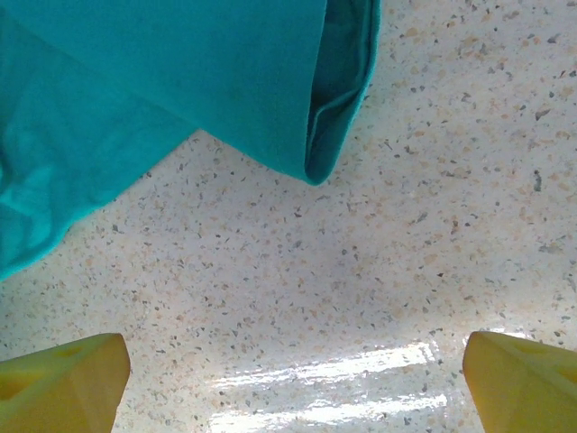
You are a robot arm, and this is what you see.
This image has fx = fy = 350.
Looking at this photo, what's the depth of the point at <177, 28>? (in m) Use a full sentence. In this image, the depth of the point at <177, 28> is roughly 0.153 m.
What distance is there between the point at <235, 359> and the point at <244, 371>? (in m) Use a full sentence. In the real scene, the point at <235, 359> and the point at <244, 371> are separated by 0.007 m, point to point.
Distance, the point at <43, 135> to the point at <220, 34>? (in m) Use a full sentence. The distance separating the point at <43, 135> and the point at <220, 34> is roughly 0.113 m.
